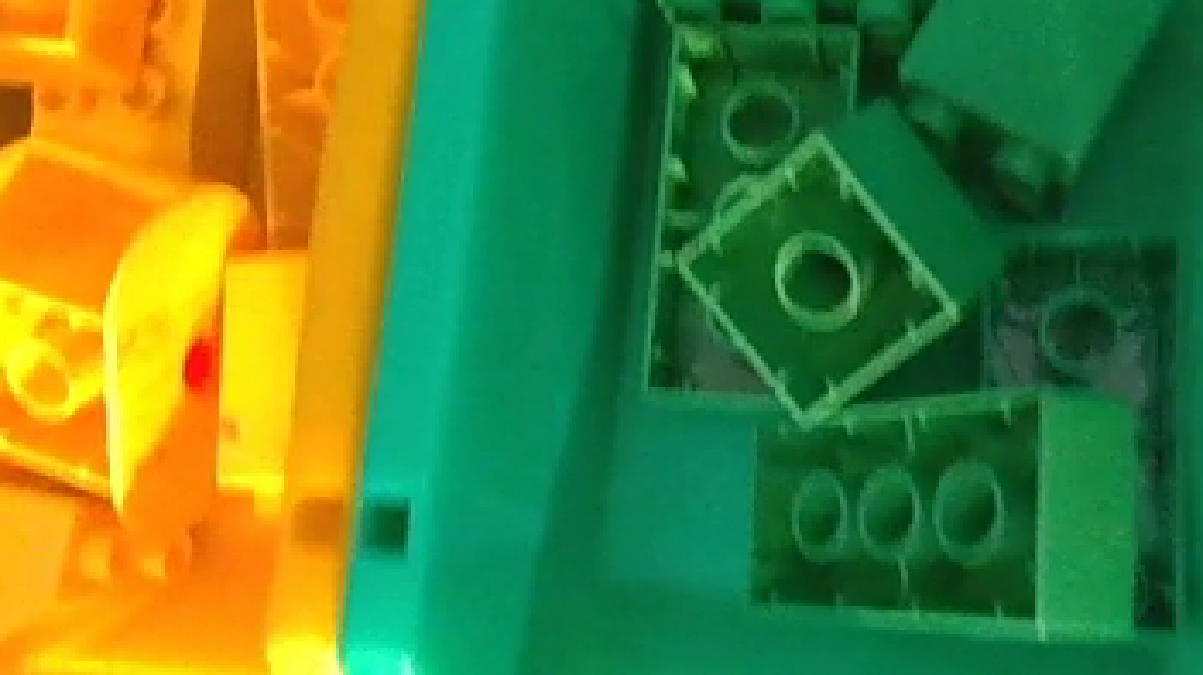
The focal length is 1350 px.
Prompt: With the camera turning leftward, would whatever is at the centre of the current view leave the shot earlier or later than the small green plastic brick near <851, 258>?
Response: later

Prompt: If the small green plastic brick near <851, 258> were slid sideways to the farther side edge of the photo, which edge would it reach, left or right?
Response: left

